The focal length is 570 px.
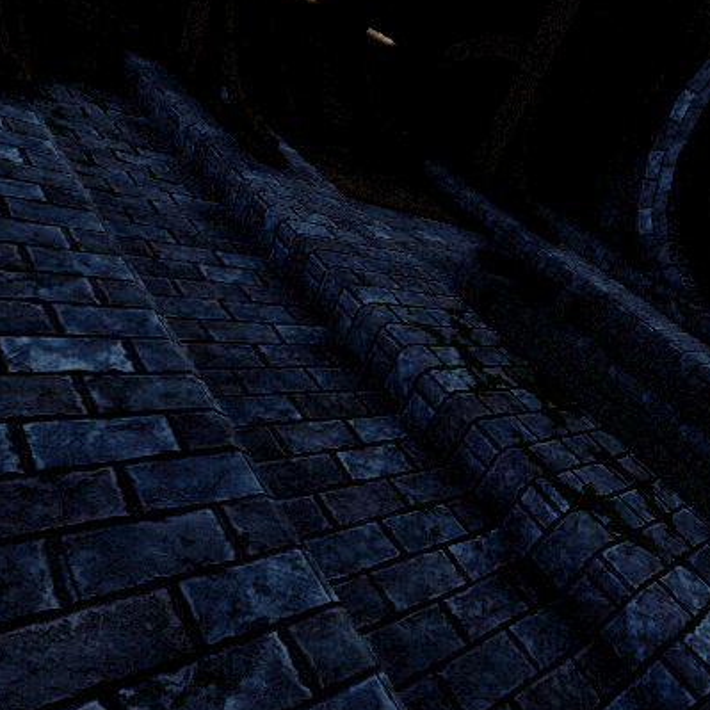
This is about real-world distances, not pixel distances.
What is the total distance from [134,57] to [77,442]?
4.96 m

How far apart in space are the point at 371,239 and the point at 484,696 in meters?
2.99

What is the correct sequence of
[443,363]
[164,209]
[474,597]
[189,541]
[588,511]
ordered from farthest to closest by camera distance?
[164,209] > [443,363] > [588,511] > [474,597] > [189,541]

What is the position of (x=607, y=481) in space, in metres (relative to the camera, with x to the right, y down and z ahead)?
(1.16, 0.58, 2.44)

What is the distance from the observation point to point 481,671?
1693mm

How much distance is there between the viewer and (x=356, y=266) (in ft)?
11.3

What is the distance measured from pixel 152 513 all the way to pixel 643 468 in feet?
7.65

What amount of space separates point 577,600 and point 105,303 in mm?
2032

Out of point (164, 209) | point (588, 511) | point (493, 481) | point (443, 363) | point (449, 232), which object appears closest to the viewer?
point (588, 511)

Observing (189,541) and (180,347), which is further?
(180,347)

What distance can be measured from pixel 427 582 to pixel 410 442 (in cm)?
80

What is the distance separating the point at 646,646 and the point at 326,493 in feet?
4.18

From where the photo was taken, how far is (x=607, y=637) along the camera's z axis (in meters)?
1.93

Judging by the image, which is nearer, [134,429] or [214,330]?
[134,429]

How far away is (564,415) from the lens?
2.85 metres

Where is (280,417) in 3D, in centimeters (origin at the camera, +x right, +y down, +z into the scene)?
(-30, 27, 242)

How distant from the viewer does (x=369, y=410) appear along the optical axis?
2.73 m

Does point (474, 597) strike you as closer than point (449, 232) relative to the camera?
Yes

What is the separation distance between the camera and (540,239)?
6.84 metres

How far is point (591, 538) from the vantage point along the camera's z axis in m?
2.03

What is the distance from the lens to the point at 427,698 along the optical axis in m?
1.56

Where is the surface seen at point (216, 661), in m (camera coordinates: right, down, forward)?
(-0.28, 0.63, 1.16)

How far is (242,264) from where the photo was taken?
3534 mm
